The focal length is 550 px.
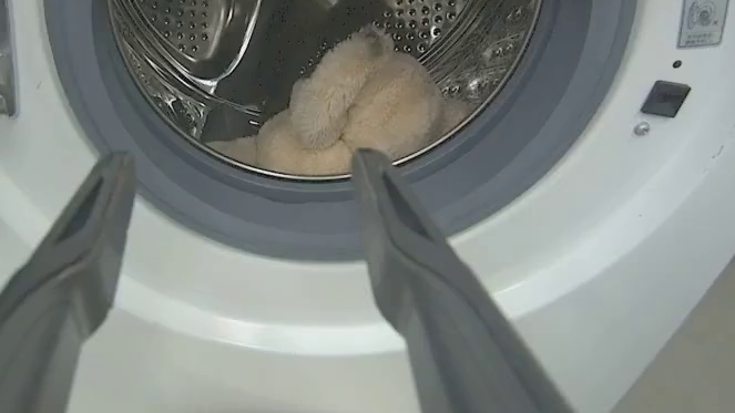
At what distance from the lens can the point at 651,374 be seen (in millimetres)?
875

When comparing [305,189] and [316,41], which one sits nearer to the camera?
[305,189]

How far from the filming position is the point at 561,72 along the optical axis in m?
0.354

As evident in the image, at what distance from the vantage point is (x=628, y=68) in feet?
1.141

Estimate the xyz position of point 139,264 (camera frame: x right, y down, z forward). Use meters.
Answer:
(-0.172, 0.045, 0.392)

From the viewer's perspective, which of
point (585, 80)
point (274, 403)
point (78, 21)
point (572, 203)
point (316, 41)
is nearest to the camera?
point (78, 21)

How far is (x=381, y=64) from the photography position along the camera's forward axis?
0.466 meters

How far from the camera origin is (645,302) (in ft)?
1.457

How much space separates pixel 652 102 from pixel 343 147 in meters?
0.240

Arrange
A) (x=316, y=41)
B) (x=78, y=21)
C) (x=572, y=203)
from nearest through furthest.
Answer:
(x=78, y=21)
(x=572, y=203)
(x=316, y=41)

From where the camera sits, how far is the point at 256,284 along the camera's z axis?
418mm

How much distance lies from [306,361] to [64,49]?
11.70 inches

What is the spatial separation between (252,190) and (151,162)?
102mm

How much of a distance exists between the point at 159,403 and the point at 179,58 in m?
0.428

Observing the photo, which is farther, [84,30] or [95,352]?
[95,352]

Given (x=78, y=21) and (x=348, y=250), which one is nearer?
(x=78, y=21)

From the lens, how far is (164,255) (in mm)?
392

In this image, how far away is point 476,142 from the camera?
41.8 centimetres

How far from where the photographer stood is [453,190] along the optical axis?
405mm

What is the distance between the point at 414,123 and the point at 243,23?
0.304 meters

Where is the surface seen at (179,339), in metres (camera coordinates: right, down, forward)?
(-0.148, 0.105, 0.418)

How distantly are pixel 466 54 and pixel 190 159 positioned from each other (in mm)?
430

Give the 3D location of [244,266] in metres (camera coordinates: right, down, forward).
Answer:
(-0.094, 0.046, 0.407)
